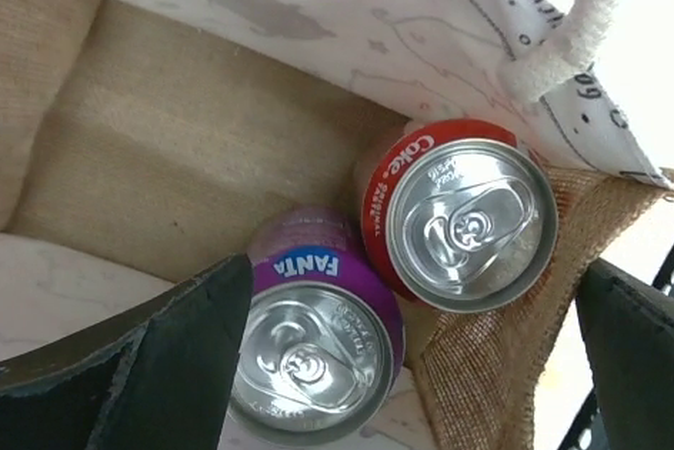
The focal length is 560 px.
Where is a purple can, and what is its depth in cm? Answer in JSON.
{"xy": [324, 336], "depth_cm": 16.8}
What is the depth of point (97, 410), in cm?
7.9
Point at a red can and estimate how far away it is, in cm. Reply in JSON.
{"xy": [457, 199], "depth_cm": 16.6}
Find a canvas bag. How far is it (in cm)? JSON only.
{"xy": [480, 406], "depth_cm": 20.0}
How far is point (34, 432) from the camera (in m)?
0.07
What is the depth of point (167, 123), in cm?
25.7
